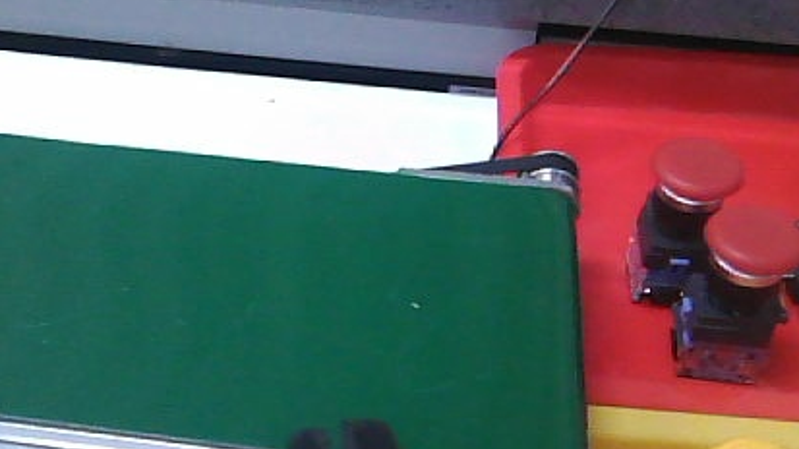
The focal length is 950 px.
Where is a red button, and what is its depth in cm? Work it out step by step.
Location: (699, 171)
Edges: (654, 171), (741, 171)
Apparent size = 741 - 654 = 87 px
True size ≈ 3.6 cm
Distance = focal length × true size / apparent size = 950 × 3.6 / 87 = 39.3 cm
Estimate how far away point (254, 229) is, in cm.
39.0
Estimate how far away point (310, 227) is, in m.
0.392
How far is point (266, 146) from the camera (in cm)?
54.0
